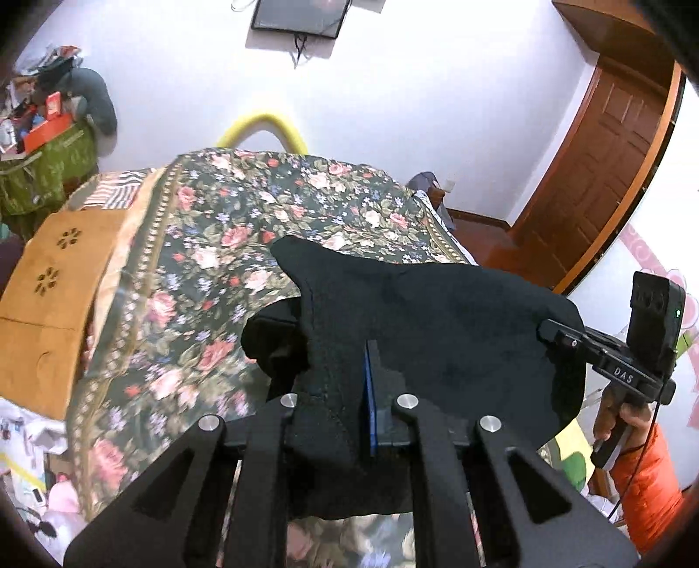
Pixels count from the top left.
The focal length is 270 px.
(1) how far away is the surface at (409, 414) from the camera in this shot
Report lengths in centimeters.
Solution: 7.3 centimeters
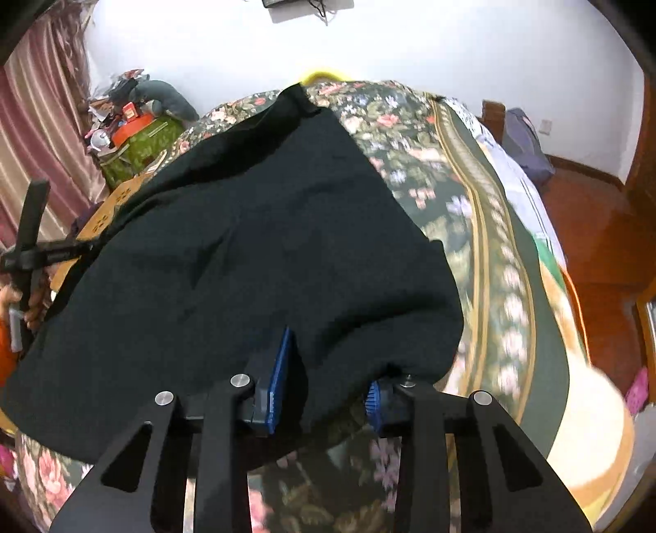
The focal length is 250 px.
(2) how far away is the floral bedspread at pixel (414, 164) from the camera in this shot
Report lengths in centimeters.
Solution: 20.3 centimeters
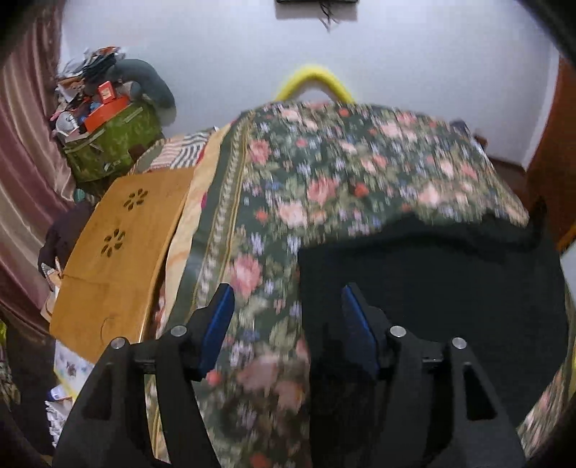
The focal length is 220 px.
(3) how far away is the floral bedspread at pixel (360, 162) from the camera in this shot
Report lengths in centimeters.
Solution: 39.3 centimeters
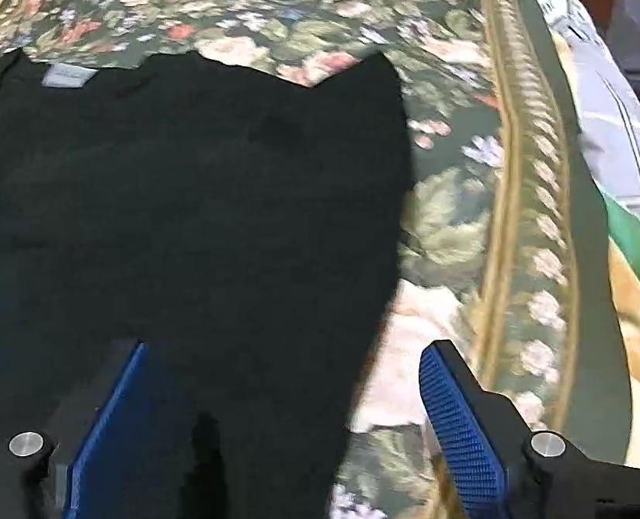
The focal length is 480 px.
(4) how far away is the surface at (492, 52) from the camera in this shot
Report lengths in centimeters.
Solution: 33.4 centimeters
